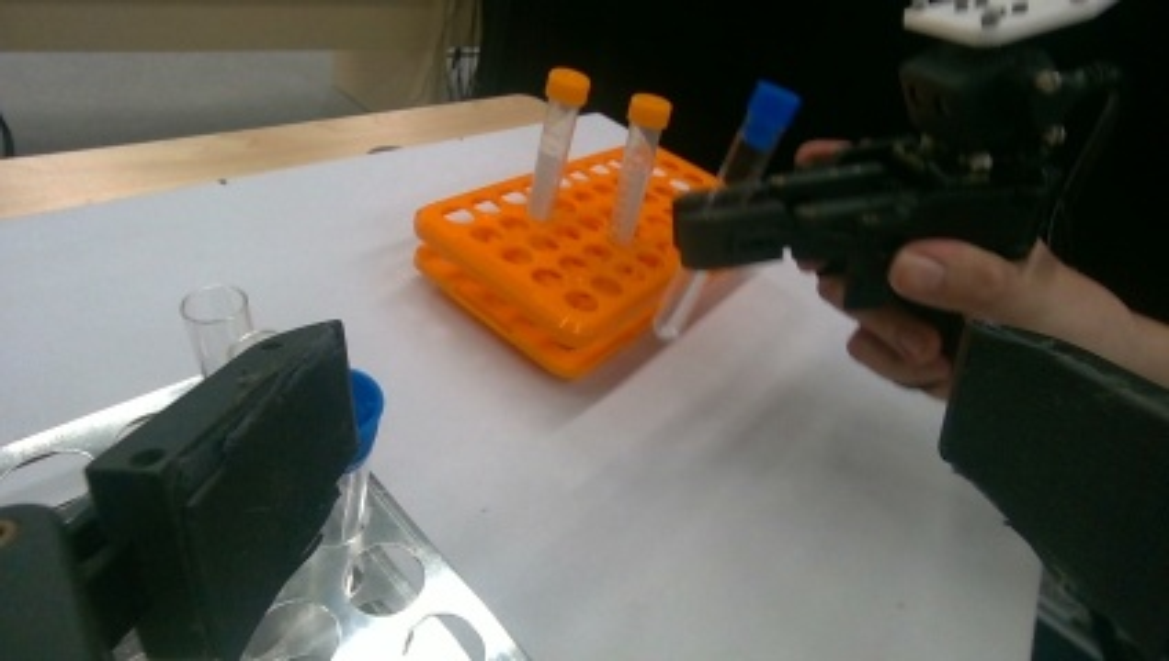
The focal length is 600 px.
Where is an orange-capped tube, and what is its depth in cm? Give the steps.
Location: (566, 89)
Edges: (548, 218), (570, 71)
Size in pixels = sqrt((570 - 548)^2 + (218 - 71)^2) = 149 px
Real size: about 8.1 cm
Depth = focal length * real size / size in pixels = 600 * 8.1 / 149 = 32.6 cm
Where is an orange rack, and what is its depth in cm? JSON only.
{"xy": [561, 287], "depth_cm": 30.3}
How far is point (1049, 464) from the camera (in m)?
0.07
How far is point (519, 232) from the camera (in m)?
0.33
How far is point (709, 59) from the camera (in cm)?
115.9
